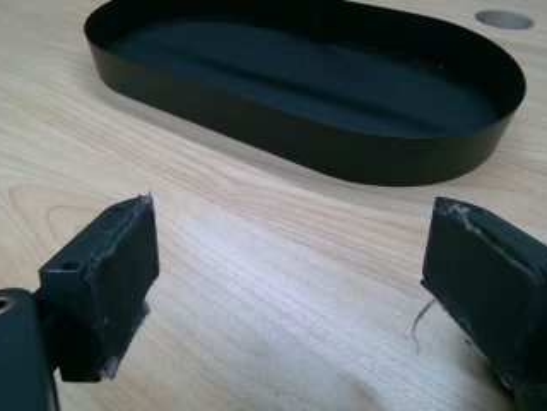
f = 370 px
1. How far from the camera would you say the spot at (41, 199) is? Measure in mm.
179 millimeters from the camera.
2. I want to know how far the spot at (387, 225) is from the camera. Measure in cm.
About 17.0 centimeters.
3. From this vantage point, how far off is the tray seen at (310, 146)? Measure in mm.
Estimated at 187 millimeters.
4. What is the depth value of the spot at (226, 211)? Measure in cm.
The spot at (226, 211) sits about 17.5 centimeters away.
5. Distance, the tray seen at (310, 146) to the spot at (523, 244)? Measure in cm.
Roughly 12.5 centimeters in a straight line.
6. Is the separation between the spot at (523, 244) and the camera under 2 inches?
No.
